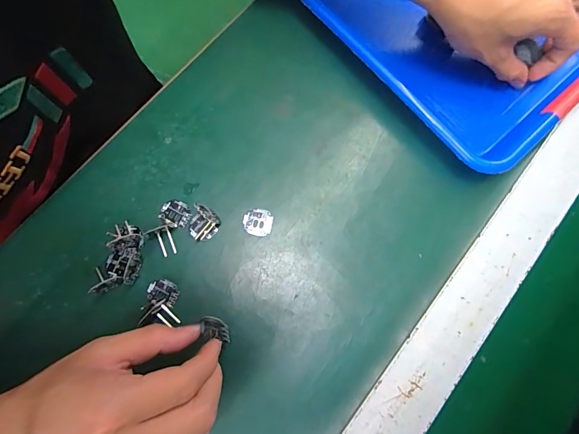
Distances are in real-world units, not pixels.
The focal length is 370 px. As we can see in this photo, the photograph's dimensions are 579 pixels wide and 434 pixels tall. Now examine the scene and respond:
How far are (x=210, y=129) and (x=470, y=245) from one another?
24.8 centimetres

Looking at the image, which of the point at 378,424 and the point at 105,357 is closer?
the point at 105,357

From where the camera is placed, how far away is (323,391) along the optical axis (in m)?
0.281

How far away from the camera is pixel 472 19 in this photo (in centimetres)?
27.7

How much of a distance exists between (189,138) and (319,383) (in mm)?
230

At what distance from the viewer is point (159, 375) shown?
20.7cm

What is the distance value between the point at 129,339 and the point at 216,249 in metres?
0.099

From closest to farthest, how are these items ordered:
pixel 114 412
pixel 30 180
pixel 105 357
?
pixel 114 412
pixel 105 357
pixel 30 180

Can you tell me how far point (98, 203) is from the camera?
1.012 feet

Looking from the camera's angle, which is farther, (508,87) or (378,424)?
(508,87)

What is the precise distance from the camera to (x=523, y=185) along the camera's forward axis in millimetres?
329

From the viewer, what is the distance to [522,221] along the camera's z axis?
1.058 feet

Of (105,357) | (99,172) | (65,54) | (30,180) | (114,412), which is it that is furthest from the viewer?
(99,172)

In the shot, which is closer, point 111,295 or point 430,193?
point 111,295

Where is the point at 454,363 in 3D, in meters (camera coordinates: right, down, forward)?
(0.131, 0.116, 0.292)

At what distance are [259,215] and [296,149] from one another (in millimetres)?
69

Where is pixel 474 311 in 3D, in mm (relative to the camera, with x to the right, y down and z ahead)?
(152, 78, 302)

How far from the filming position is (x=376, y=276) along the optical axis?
304 mm

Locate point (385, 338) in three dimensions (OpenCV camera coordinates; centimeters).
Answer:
(7.6, 9.6, 29.2)

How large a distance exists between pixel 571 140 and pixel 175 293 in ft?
1.246

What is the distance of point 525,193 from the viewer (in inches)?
12.93

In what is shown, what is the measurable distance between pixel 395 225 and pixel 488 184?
0.298ft

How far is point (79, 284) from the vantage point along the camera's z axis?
292 mm
